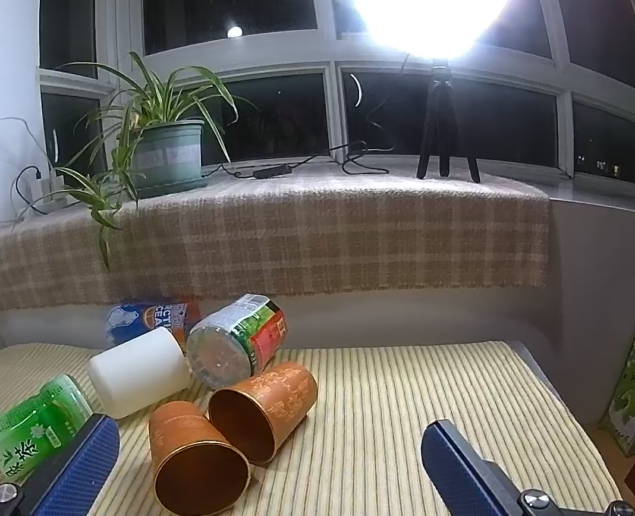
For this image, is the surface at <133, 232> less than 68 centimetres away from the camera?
Yes.
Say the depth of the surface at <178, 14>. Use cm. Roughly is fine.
Estimated at 102 centimetres.
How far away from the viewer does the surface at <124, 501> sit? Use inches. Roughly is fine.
Estimated at 9 inches.
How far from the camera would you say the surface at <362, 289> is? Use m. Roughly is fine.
It's roughly 0.47 metres from the lens.
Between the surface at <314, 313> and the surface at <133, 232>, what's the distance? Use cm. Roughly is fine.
Just about 26 centimetres.
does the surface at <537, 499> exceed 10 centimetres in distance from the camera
No.
